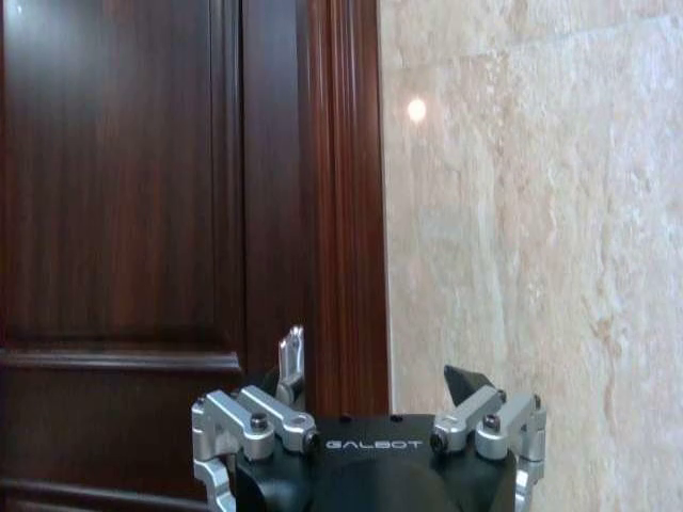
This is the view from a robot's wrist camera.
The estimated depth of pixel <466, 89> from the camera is 12 in.
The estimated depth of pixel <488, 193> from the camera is 12 in.
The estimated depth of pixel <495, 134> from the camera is 12 in.
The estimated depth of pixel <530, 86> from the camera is 11 in.
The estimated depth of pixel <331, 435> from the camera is 6 in.
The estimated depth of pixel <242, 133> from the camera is 15 in.
